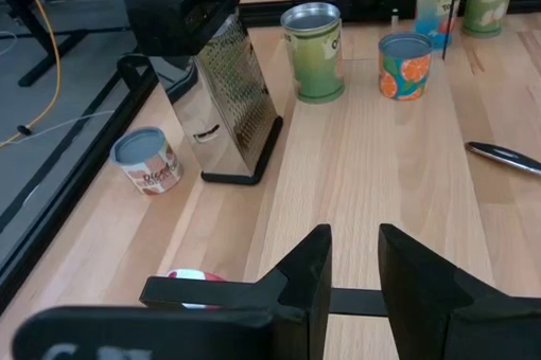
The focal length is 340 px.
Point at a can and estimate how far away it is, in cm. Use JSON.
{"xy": [312, 21], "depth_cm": 39.0}
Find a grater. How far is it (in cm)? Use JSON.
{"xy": [194, 42], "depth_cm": 29.5}
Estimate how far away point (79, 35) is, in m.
2.824
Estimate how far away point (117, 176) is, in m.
0.455
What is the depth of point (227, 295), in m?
0.160
